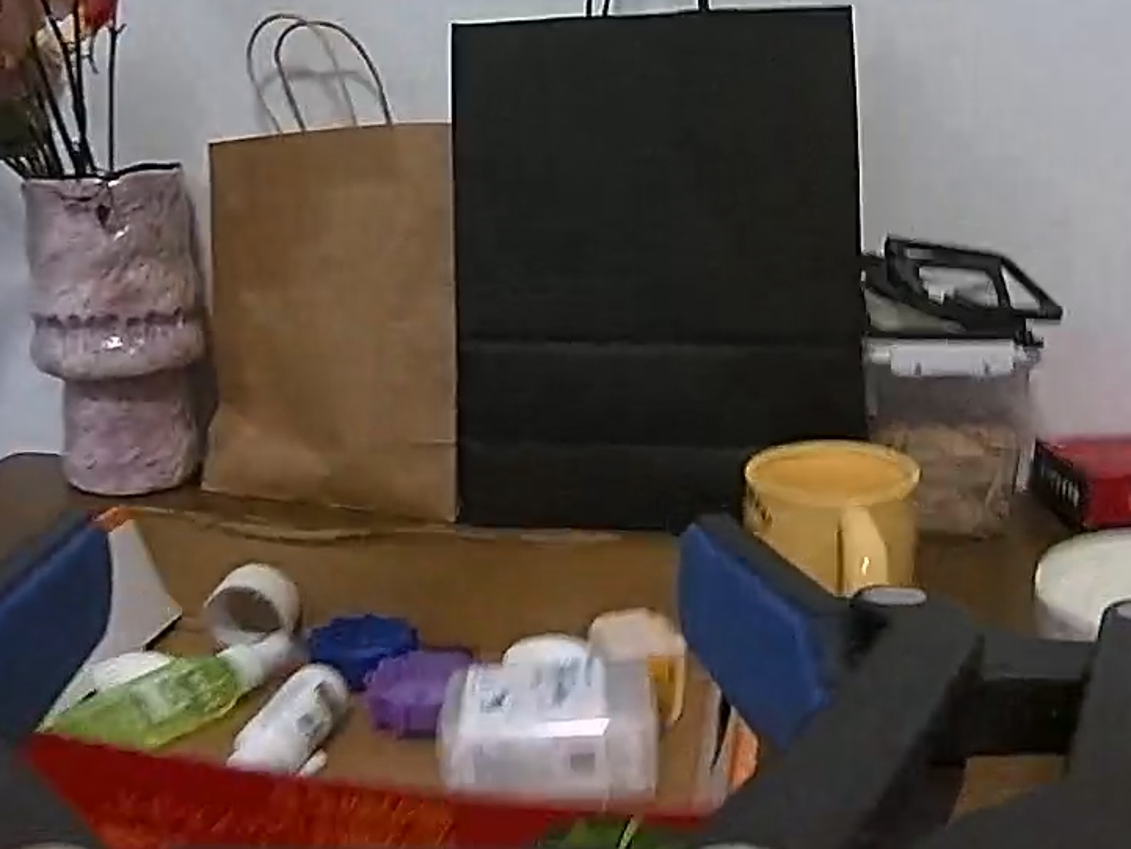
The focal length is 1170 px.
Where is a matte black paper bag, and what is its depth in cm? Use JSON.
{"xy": [653, 269], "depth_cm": 69.2}
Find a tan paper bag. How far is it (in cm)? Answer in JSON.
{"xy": [334, 317], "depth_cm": 81.6}
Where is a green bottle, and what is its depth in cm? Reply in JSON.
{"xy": [168, 689], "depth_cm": 48.3}
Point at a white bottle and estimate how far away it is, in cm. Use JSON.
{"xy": [290, 716], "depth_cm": 46.3}
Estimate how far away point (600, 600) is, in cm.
53.9
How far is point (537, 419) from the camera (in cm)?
72.8
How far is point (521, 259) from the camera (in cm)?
72.3
